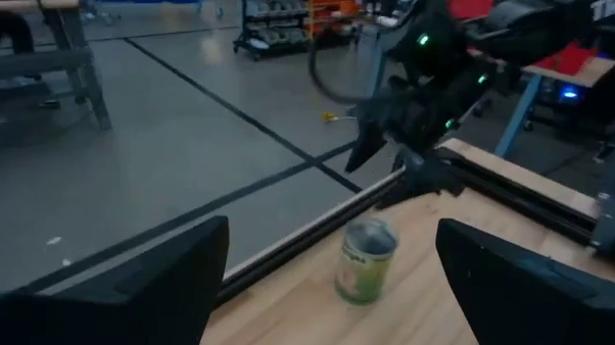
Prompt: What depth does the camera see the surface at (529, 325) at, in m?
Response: In camera coordinates, the surface at (529, 325) has a depth of 0.069 metres.

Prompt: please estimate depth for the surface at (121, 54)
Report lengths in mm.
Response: Measured from the camera, the surface at (121, 54) is 3613 millimetres away.

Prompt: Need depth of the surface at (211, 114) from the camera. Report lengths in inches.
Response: The surface at (211, 114) sits 105.2 inches from the camera.

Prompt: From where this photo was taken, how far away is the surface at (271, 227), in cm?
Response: The surface at (271, 227) lies at roughly 169.3 centimetres from the camera.

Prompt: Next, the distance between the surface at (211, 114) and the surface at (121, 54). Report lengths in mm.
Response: Straight-line distance, the surface at (211, 114) to the surface at (121, 54): 1777 millimetres.

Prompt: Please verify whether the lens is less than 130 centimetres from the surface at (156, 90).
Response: Nope

